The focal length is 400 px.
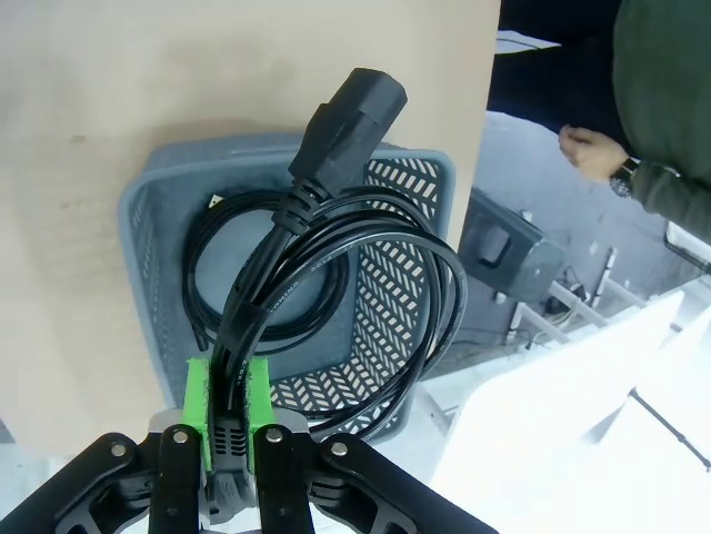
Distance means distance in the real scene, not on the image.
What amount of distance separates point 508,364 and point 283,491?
2135 millimetres

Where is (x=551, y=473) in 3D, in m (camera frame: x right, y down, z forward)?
(0.814, 0.825, 1.392)

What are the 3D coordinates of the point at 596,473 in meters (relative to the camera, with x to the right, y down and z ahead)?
(1.046, 0.864, 1.378)

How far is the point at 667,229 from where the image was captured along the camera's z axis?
2493mm

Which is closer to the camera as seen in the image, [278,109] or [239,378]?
[239,378]

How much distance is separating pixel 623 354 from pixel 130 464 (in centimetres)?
127.7

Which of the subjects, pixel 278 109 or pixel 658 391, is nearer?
pixel 278 109

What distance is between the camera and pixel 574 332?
7.127 feet

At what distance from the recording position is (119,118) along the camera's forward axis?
26.9 centimetres

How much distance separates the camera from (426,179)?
302 millimetres

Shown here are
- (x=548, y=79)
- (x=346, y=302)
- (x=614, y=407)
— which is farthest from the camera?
(x=614, y=407)

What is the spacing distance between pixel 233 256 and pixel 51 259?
180mm

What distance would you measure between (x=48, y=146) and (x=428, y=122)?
1.184ft

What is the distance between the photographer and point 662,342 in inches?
47.63

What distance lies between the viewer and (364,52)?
0.328m

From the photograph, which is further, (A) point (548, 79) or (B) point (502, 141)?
(B) point (502, 141)

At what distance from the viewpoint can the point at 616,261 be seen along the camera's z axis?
7.433 feet

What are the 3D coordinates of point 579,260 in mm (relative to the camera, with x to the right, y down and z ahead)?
(1279, -78, 2058)

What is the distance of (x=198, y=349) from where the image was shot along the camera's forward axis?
0.401 m

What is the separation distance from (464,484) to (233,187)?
92.6 cm

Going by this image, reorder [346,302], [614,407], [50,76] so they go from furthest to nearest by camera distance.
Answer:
[614,407], [346,302], [50,76]

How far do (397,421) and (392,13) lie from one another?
1.346ft

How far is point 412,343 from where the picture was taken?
0.366m
